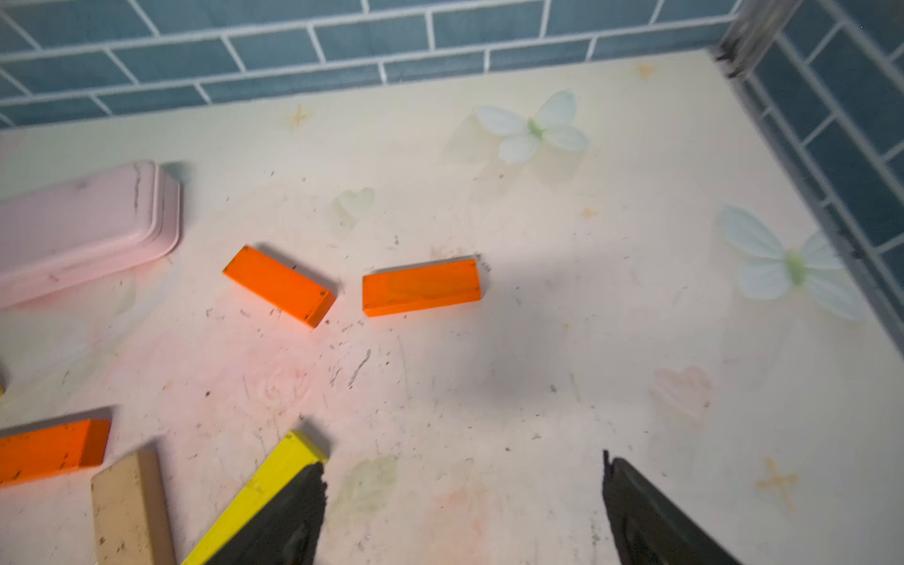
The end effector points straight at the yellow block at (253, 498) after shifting 13 cm left and 10 cm down.
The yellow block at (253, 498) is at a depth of 19 cm.
